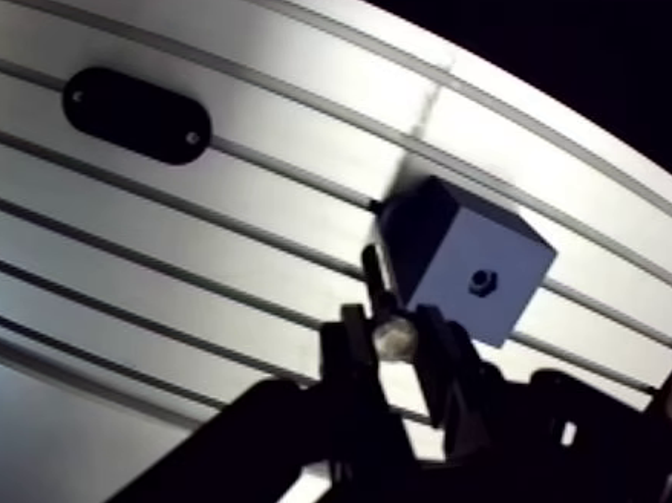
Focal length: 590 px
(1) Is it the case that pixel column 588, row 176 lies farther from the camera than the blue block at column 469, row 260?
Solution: yes
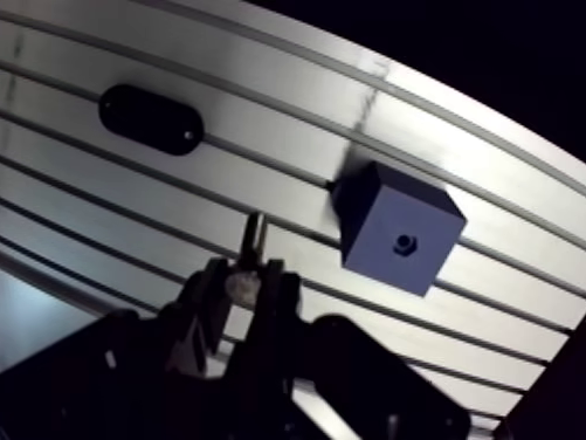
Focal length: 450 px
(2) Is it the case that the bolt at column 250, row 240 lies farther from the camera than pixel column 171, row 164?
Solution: no
